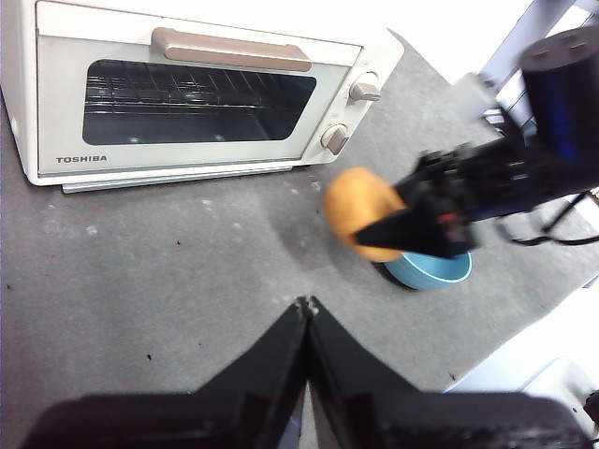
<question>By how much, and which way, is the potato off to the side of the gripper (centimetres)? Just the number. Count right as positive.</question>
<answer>+4.8</answer>
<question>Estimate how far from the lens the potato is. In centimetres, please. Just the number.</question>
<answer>37.9</answer>
